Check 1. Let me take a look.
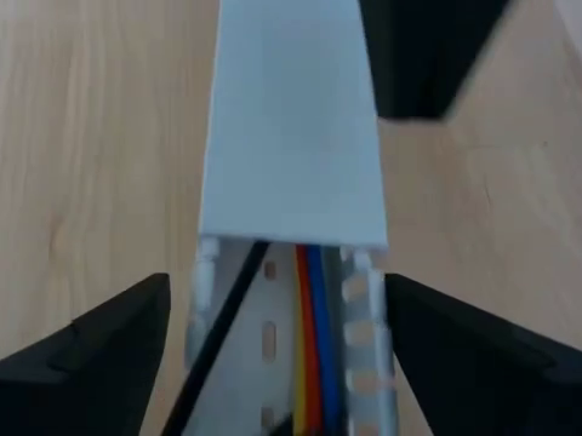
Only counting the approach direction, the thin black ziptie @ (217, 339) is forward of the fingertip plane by 1.5 cm.
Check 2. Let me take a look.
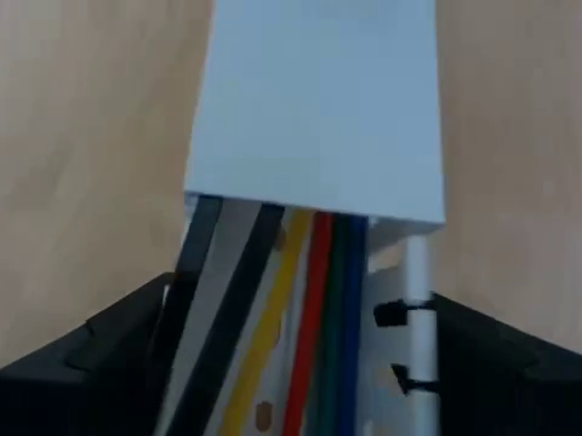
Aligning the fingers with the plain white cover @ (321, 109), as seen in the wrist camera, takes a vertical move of 4.9 cm up.
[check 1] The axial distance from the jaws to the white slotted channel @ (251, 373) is 1.1 cm.
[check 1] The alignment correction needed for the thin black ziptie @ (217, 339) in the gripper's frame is 1.9 cm to the left and 2.8 cm down.
